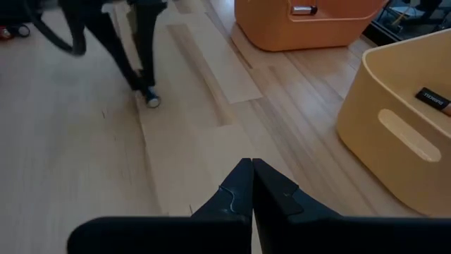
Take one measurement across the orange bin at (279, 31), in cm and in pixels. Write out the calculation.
Real size ≈ 18.0 cm
Edge pixels: (239, 25), (366, 25)
Apparent size = 366 − 239 = 127 px
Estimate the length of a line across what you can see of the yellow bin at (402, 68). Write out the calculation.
Real size ≈ 13.9 cm
Edge pixels: (393, 44), (393, 193)
Apparent size = 193 − 44 = 149 px
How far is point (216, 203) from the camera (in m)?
0.064
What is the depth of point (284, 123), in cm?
23.7
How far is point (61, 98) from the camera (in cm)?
22.2
